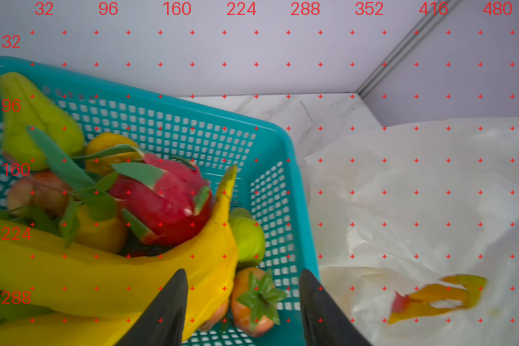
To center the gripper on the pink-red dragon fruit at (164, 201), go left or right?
Left.
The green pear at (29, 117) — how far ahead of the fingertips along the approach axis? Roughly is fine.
14 cm.
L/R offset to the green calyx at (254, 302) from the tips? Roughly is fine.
1 cm right.
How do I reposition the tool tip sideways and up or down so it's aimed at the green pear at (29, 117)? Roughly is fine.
21 cm left, then 4 cm up.
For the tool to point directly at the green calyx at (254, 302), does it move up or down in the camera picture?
Down.
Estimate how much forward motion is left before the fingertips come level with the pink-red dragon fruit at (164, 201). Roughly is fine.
10 cm.
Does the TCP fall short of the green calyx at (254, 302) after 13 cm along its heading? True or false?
False.
